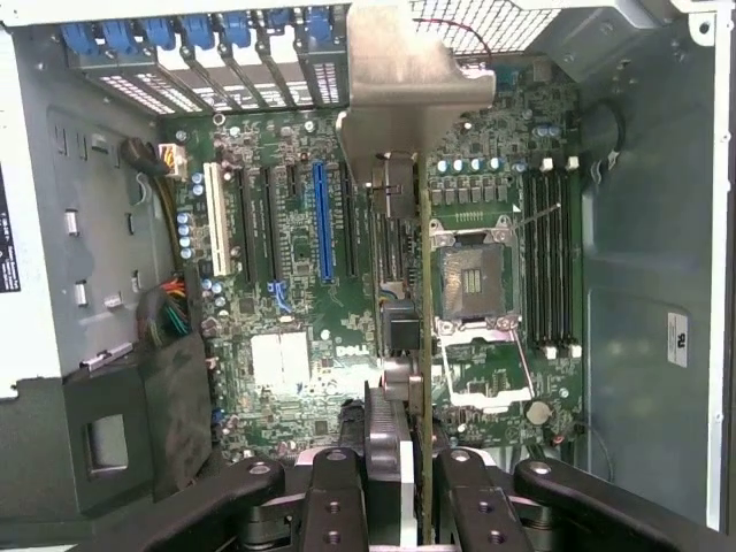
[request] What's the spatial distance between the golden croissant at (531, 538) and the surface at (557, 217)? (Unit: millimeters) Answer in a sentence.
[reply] I can't see the golden croissant here.
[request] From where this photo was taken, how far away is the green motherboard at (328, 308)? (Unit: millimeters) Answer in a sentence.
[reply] It's roughly 366 millimetres from the lens.
